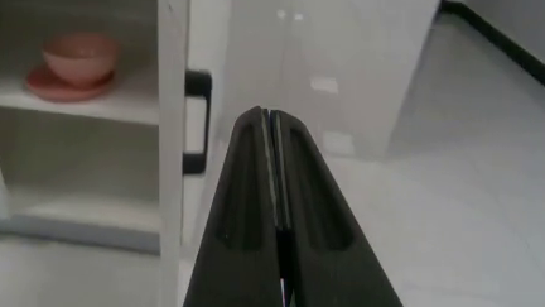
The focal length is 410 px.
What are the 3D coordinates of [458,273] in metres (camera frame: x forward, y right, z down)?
(1.125, 0.478, 0.309)

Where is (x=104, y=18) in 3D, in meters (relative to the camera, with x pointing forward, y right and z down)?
(1.080, -0.458, -0.367)

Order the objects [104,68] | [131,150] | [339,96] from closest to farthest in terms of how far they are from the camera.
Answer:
1. [104,68]
2. [131,150]
3. [339,96]

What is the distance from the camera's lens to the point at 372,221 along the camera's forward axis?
1.23m

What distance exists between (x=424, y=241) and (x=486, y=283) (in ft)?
0.56

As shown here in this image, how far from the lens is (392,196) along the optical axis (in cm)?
133.8

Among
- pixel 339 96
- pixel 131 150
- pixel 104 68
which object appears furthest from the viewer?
pixel 339 96

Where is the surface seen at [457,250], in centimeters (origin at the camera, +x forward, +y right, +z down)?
(119.2, 50.5, 26.6)

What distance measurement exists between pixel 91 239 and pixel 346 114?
886mm

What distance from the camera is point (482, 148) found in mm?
1649

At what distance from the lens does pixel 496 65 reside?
236.2 cm

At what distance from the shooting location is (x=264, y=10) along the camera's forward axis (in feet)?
3.98

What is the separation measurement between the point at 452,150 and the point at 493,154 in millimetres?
165

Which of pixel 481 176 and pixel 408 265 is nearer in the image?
pixel 408 265

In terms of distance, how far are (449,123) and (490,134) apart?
0.16 metres

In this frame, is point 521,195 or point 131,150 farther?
point 521,195

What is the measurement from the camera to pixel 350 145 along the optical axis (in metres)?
1.47

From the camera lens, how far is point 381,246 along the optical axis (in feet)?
3.79

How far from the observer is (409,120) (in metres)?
1.74

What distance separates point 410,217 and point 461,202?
21.4 centimetres

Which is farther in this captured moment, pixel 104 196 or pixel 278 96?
pixel 278 96

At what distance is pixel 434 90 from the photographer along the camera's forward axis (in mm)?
2013

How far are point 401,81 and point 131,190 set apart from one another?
89.1 cm
